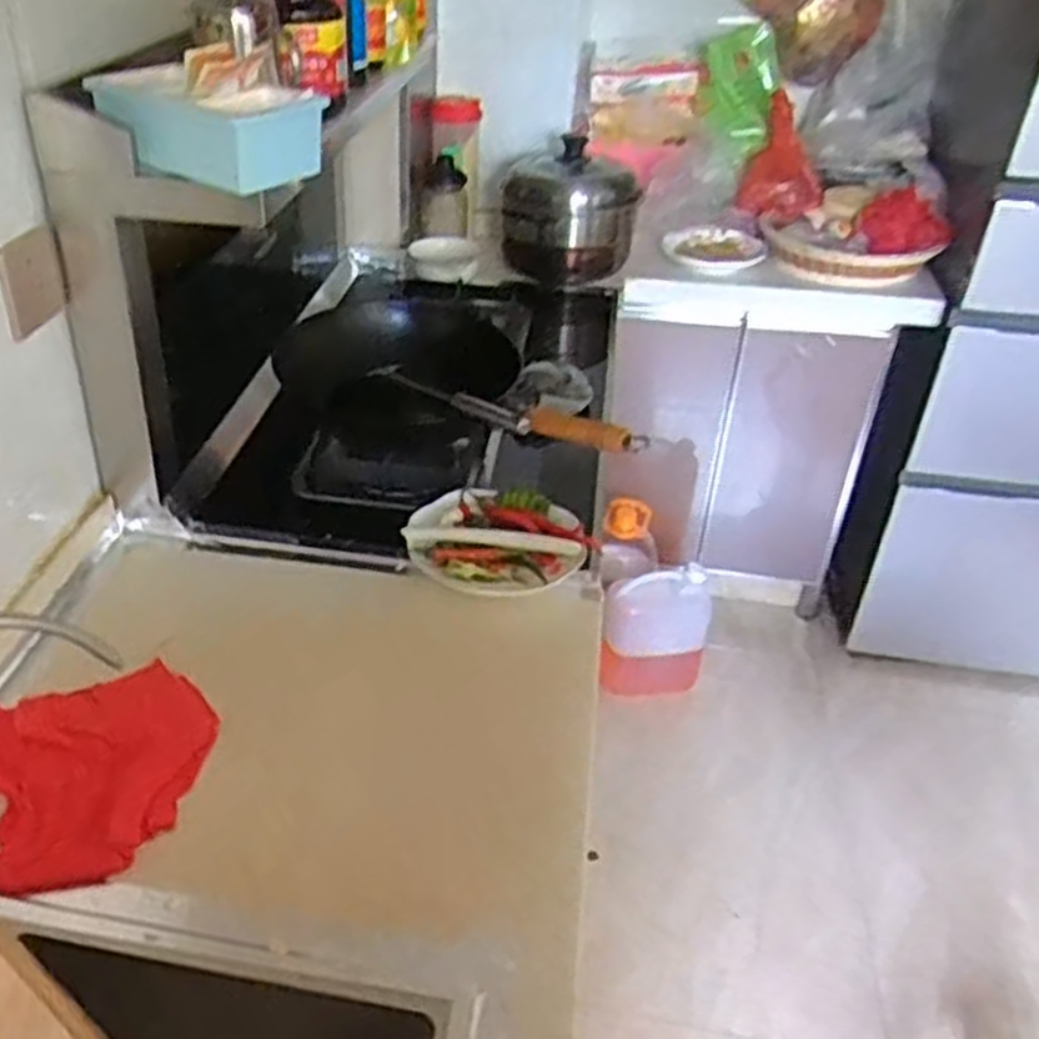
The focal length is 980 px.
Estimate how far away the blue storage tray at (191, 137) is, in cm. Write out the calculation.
Endpoints: (82, 85), (322, 136)
True size ~ 24.0 cm
Size in pixels = sqrt((322 - 82)**2 + (136 - 85)**2) = 245 px
Depth = focal length * true size / size in pixels = 980 * 24.0 / 245 = 96.0 cm
